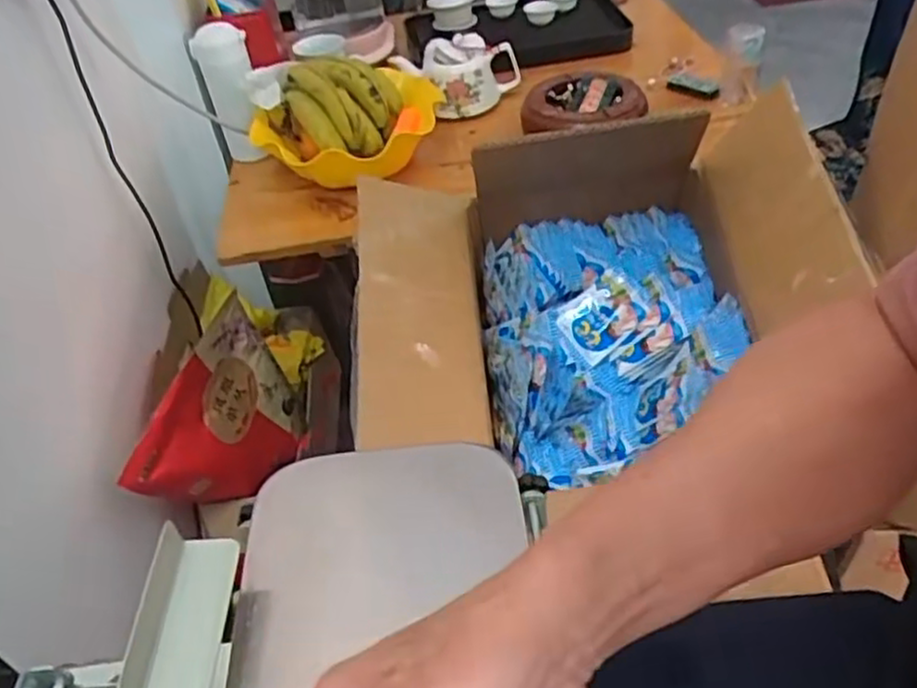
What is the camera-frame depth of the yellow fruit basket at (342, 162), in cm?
92.8
